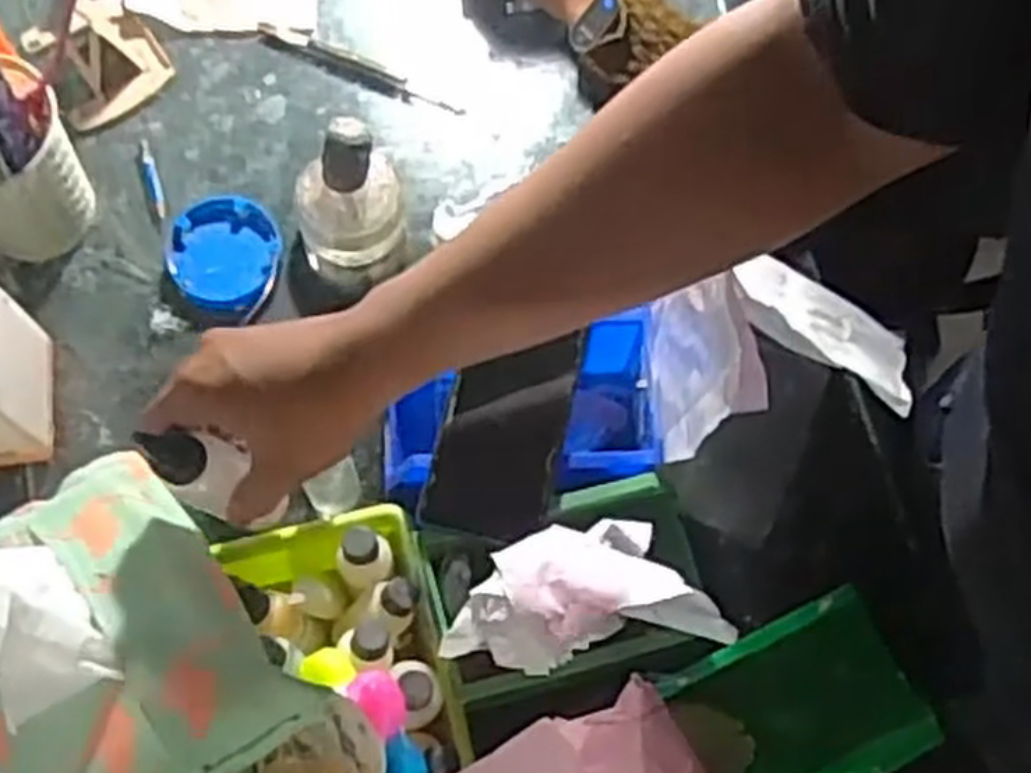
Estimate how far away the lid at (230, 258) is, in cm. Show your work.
Edge pixels: (225, 195), (225, 319)
Actual span across the line of sight ≈ 8.7 cm
Span in the image = 319 - 195 = 124 px
Focal length ≈ 1120 px
Depth = focal length · actual span / span in the image = 1120 · 8.7 / 124 = 78.6 cm
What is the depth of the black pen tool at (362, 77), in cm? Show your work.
Edge pixels: (265, 30), (459, 116)
Actual span across the line of sight ≈ 16.1 cm
Span in the image = √((459 - 265)² + (116 - 30)²) = 212 px
Depth = focal length · actual span / span in the image = 1120 · 16.1 / 212 = 85.1 cm
